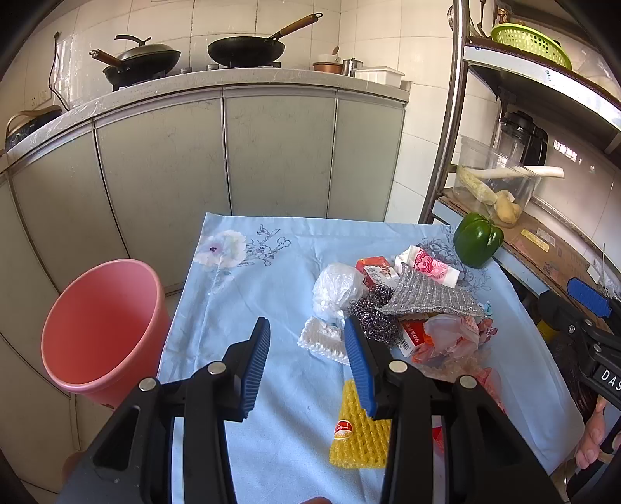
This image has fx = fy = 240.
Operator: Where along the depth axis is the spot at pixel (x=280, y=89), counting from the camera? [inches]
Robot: 23.3 in.
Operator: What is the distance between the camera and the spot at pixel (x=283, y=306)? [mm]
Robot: 269 mm.
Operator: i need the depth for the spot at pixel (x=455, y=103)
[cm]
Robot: 35.2 cm.
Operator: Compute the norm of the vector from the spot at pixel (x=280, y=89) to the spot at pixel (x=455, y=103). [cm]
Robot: 50.6 cm.
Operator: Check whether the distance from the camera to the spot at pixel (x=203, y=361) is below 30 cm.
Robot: Yes.
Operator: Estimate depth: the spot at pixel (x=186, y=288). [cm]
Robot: 26.6 cm.
